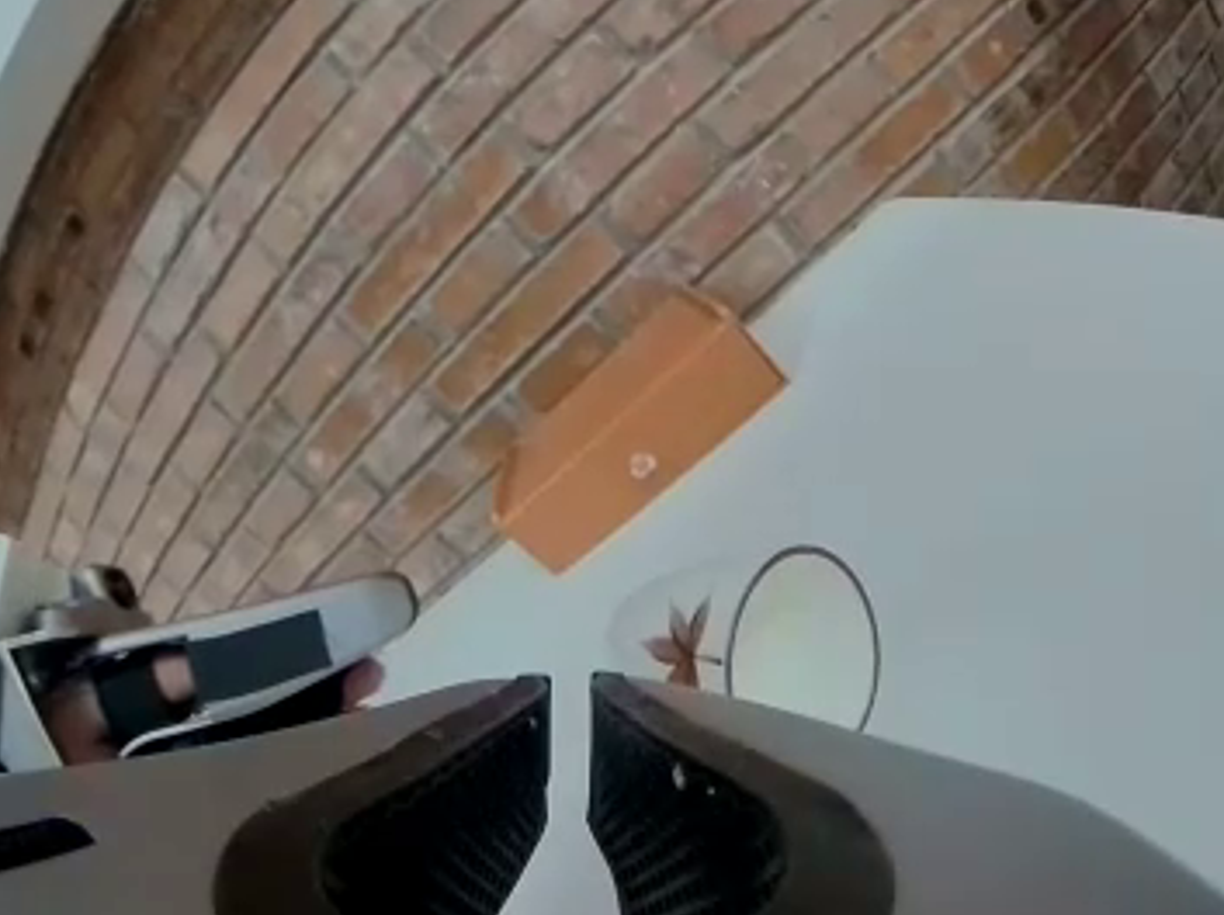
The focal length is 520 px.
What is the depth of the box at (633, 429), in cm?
40.0
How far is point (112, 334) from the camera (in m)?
0.511
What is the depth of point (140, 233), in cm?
46.8
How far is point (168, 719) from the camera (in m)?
0.119
